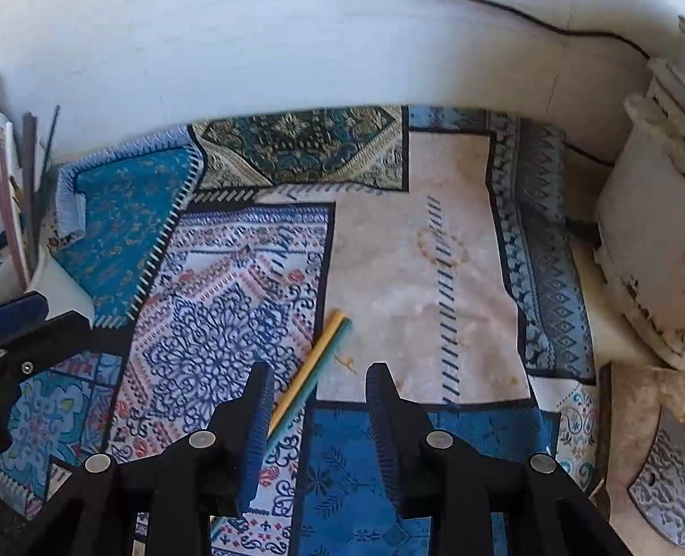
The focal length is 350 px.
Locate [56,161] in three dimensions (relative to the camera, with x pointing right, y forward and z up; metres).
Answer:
(-0.451, 0.394, 0.193)

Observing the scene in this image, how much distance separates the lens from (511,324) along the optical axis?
0.26 metres

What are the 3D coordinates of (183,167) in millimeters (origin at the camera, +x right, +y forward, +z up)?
(-201, 399, 143)

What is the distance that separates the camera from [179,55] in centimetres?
28.5

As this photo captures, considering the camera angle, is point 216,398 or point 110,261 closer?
point 216,398

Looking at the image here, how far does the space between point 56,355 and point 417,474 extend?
0.447 ft

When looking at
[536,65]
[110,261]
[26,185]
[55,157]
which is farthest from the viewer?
[55,157]

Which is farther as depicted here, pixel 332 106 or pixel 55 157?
pixel 55 157

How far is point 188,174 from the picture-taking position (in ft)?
1.29

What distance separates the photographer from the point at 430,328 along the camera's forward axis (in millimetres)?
269

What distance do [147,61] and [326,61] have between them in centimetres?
20.2

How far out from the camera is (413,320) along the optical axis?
273mm

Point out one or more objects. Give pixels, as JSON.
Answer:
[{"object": "cleaver", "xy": [682, 491]}]

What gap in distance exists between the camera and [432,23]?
24.7 cm

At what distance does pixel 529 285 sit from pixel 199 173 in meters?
0.39

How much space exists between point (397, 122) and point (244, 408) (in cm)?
32.6

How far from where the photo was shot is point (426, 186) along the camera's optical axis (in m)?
0.36

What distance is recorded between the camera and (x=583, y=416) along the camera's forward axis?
212 mm
